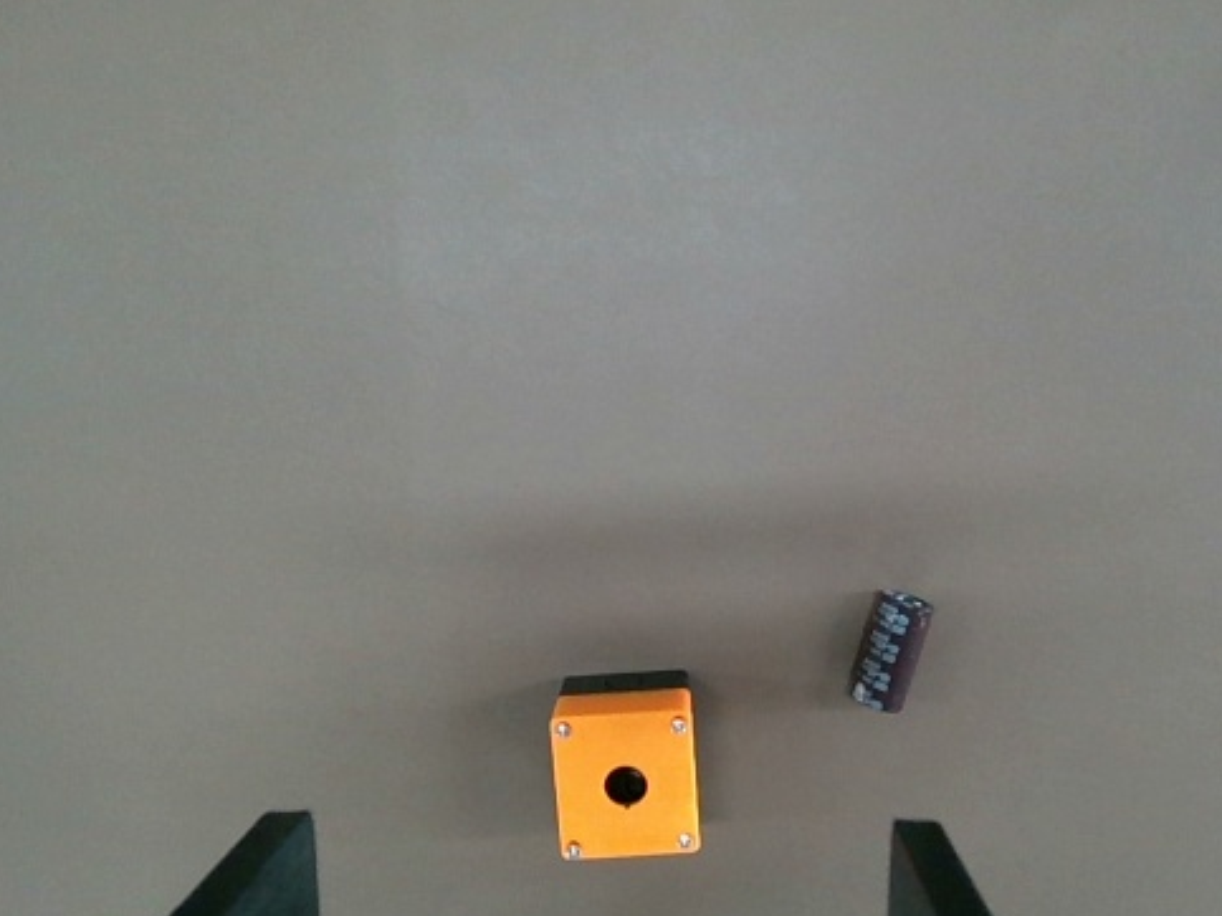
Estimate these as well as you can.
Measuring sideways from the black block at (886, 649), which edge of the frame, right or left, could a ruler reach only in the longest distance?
Left
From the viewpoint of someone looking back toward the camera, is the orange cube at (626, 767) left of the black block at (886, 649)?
No
